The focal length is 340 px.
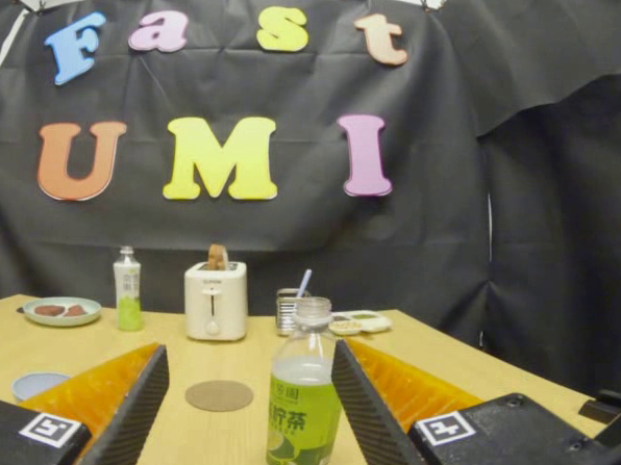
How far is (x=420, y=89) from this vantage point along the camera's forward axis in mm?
995

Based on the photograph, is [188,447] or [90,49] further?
[90,49]

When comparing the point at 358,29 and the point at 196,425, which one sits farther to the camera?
the point at 358,29

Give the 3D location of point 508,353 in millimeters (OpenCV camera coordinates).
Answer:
(599, 407, 789)

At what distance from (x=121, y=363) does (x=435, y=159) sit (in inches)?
41.01

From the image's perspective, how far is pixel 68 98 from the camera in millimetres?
858

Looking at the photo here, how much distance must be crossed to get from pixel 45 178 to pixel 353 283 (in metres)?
1.066

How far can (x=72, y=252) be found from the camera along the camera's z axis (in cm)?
84.0

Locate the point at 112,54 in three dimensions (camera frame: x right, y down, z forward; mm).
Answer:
(-687, -737, 881)

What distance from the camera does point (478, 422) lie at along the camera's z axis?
69mm

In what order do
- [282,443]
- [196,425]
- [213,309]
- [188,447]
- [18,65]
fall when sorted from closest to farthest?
[282,443]
[188,447]
[196,425]
[213,309]
[18,65]

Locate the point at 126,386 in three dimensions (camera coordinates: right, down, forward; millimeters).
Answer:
(-63, 66, 96)

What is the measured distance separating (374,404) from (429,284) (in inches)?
37.39

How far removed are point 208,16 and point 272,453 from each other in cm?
137.4

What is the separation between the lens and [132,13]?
0.896m

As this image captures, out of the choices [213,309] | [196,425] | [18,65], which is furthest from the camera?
[18,65]

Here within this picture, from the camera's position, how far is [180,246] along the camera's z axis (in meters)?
0.918

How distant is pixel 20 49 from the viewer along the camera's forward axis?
30.18 inches

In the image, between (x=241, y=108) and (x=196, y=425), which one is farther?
(x=241, y=108)

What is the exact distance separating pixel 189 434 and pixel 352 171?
885 millimetres

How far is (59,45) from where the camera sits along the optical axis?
0.826 m

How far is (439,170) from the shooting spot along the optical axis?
38.47 inches

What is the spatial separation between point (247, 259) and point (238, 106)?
1.783 feet
